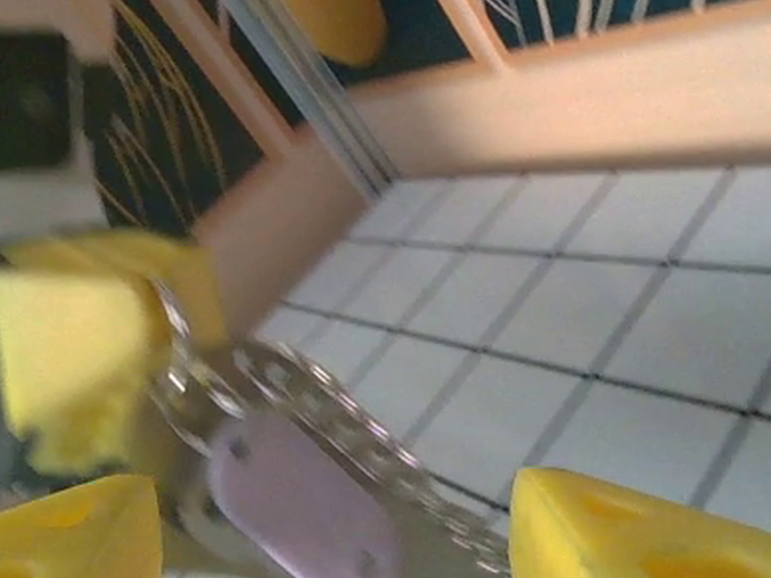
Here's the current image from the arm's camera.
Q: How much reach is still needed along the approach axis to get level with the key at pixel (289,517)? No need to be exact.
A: 4 cm
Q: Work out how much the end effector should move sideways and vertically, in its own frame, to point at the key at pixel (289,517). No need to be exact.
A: left 1 cm, down 5 cm
